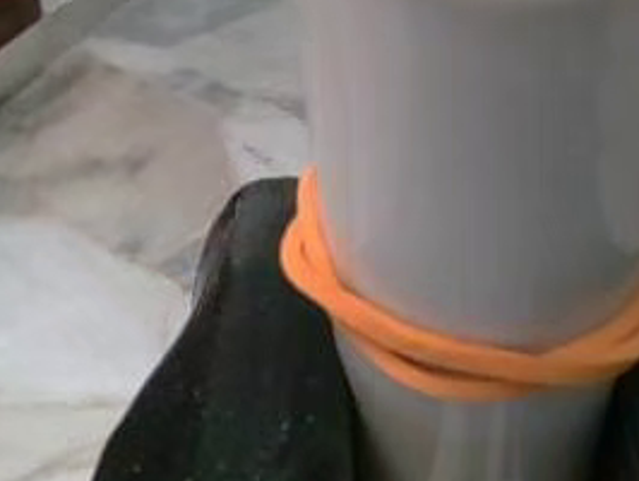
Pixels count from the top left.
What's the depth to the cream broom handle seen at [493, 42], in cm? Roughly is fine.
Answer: around 7 centimeters
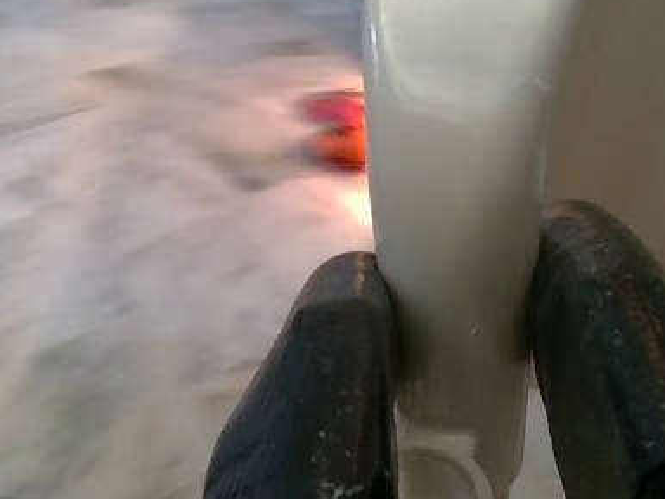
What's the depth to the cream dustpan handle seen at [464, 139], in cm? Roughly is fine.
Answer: around 7 centimeters
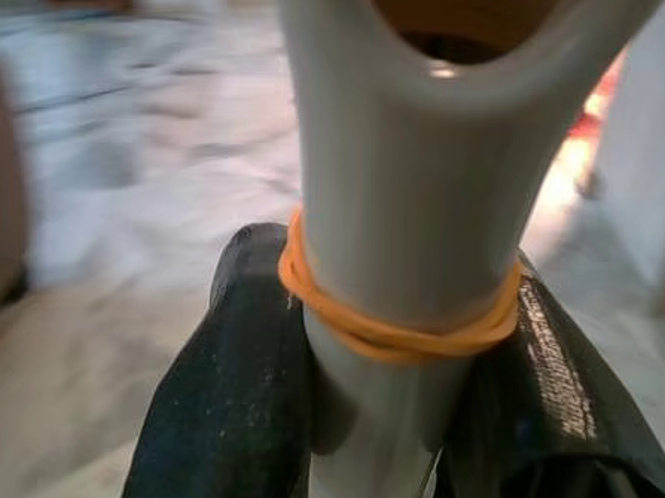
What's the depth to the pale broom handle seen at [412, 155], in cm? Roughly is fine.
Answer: around 6 centimeters
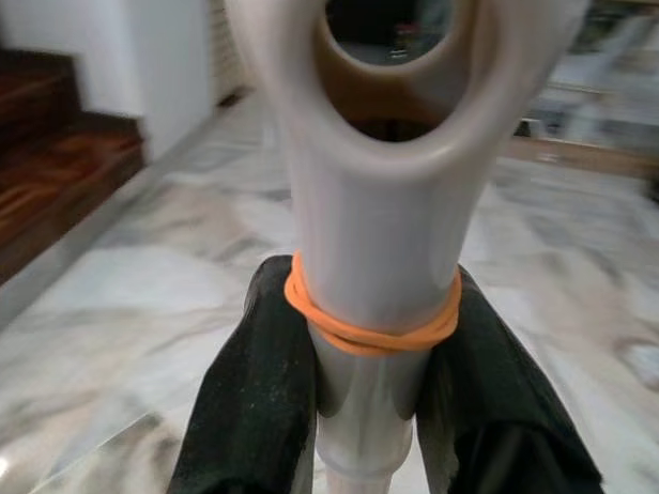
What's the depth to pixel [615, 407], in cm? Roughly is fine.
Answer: around 91 centimeters
